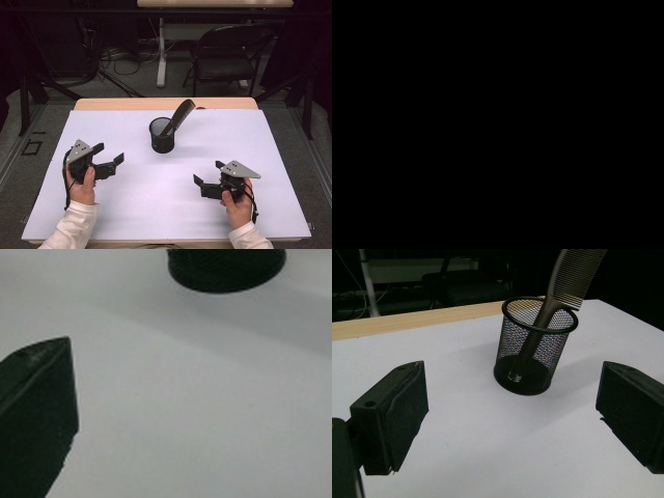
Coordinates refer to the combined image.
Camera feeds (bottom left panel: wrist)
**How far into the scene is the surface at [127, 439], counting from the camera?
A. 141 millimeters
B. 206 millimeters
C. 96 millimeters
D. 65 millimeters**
B

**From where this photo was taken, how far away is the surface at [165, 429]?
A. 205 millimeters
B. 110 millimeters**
A

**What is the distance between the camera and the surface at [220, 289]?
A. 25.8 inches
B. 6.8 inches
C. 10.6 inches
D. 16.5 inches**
C

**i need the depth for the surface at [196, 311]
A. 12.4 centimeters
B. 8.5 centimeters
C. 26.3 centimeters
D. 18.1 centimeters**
C

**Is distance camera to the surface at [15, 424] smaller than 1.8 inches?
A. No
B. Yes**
A

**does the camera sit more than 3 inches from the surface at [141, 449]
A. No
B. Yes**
B

